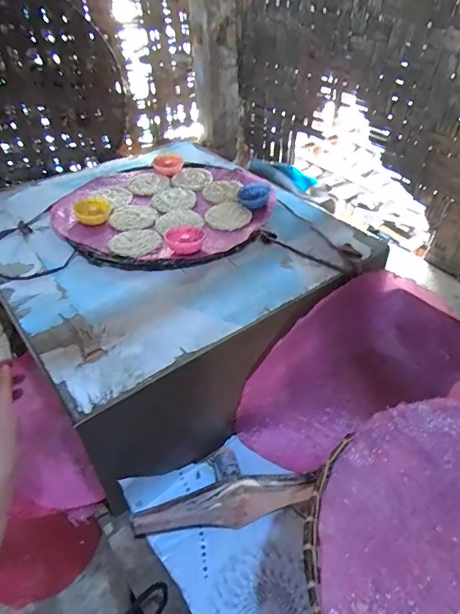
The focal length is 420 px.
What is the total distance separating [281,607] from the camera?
511mm

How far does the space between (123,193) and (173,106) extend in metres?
0.478

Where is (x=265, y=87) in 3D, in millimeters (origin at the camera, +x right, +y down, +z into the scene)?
(91, -565, 1086)

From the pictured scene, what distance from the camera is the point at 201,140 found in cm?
121.4

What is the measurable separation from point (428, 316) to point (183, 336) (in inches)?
15.33

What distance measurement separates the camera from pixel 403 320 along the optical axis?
2.194ft

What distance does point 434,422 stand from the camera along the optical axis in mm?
460

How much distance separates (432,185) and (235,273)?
474mm

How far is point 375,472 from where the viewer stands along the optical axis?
0.422m

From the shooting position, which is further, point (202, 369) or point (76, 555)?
point (76, 555)

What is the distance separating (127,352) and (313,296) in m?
0.259

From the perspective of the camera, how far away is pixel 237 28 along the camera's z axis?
3.329 ft

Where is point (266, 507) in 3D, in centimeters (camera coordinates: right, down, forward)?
(5.0, 27.3, 57.6)

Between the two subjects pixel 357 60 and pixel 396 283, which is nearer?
pixel 396 283

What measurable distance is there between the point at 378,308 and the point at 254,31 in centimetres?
74.0

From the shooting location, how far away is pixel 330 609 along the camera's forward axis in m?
0.330

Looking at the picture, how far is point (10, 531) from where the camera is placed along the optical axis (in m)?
1.174

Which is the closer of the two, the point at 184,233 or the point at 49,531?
the point at 184,233

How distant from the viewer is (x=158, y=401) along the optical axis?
0.498 metres

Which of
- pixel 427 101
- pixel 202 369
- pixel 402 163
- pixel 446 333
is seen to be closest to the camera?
pixel 202 369

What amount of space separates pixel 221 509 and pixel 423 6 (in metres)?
0.838

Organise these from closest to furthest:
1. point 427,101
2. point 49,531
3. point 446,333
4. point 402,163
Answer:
point 446,333 < point 427,101 < point 402,163 < point 49,531

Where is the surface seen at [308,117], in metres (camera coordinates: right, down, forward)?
(0.187, -0.448, 0.999)
